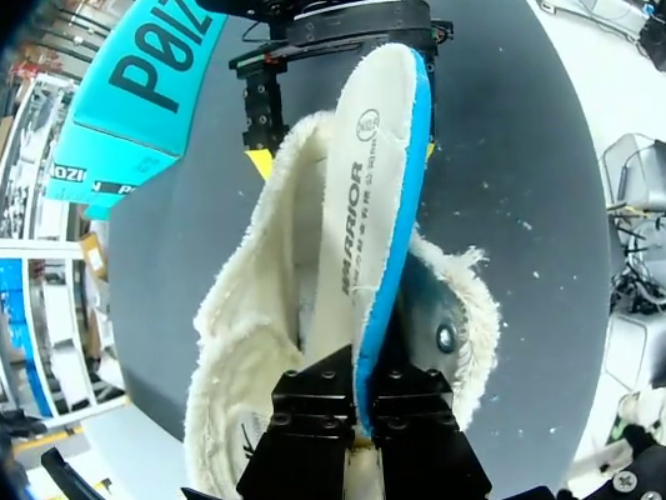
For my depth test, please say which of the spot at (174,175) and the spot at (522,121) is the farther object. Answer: The spot at (174,175) is the more distant one.
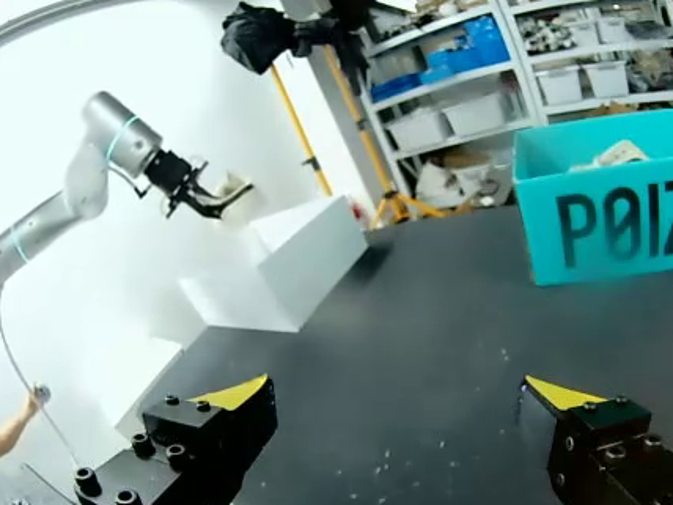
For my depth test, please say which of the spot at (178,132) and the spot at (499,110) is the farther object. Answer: The spot at (499,110) is the more distant one.
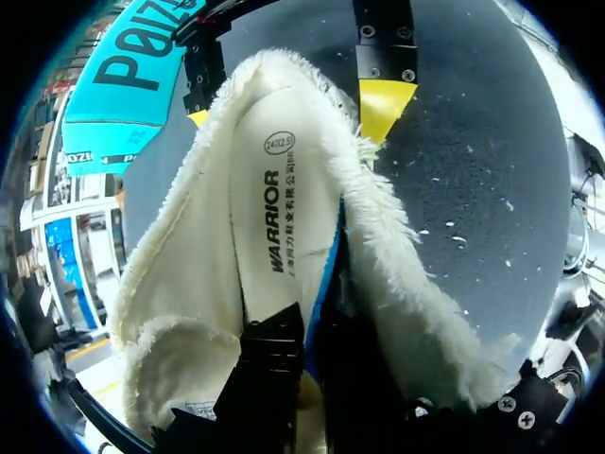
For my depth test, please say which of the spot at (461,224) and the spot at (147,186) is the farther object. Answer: The spot at (147,186) is the more distant one.
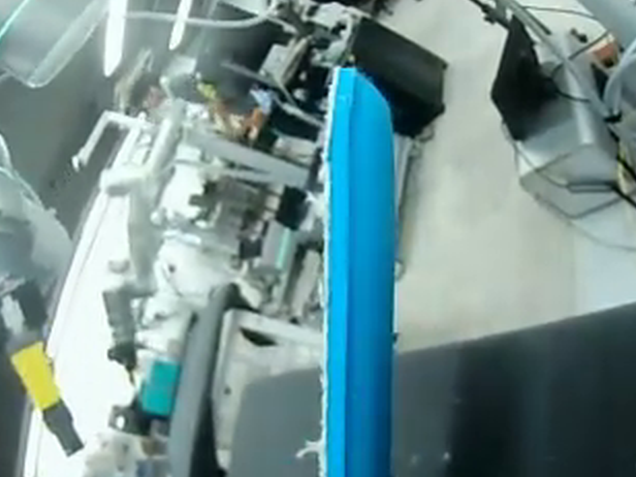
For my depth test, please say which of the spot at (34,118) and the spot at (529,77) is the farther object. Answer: The spot at (34,118) is the more distant one.
